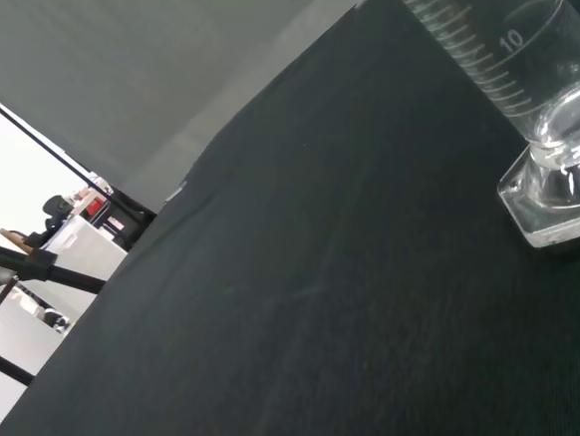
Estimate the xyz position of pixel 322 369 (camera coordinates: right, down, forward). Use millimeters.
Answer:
(10, 49, 198)

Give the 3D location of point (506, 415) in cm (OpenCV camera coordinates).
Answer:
(4.5, 4.1, 12.7)

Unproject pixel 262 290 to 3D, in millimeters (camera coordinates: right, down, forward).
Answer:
(-13, 35, 294)

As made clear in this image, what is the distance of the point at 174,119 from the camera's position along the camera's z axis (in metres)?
2.117

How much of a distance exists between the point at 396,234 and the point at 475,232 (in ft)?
0.142

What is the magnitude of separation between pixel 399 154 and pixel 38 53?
2126mm

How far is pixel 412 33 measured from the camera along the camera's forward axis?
42.5cm

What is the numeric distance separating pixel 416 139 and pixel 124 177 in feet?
7.344

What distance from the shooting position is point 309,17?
67.42 inches

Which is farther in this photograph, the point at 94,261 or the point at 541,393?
the point at 94,261

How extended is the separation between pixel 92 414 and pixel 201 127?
1790 mm

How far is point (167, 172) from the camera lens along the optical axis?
2300mm

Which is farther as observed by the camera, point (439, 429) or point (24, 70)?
point (24, 70)

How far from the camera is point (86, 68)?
2096 mm

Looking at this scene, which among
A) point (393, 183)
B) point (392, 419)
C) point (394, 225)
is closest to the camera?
point (392, 419)

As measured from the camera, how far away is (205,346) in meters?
0.301

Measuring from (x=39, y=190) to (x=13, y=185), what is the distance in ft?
0.868

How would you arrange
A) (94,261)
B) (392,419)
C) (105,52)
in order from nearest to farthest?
(392,419) → (105,52) → (94,261)

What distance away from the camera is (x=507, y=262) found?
0.162 m

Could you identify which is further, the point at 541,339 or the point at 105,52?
the point at 105,52

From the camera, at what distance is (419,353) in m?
0.164

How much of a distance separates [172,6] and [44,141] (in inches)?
45.46

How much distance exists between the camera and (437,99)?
292 mm
